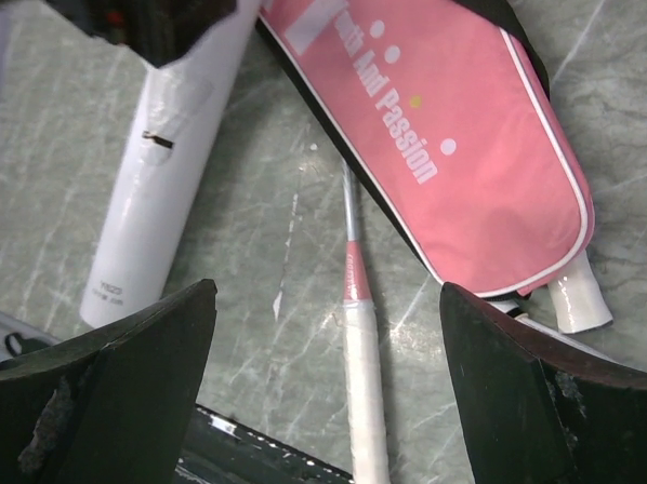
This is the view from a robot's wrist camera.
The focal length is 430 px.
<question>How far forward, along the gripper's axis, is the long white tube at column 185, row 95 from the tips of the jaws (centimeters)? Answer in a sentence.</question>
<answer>It's 22.3cm.</answer>
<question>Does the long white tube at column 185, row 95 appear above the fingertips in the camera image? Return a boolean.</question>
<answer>True.</answer>
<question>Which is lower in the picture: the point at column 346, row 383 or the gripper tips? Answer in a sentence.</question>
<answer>In the picture, the point at column 346, row 383 appears lower than the gripper tips.</answer>
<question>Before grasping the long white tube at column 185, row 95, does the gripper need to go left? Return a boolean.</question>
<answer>True</answer>
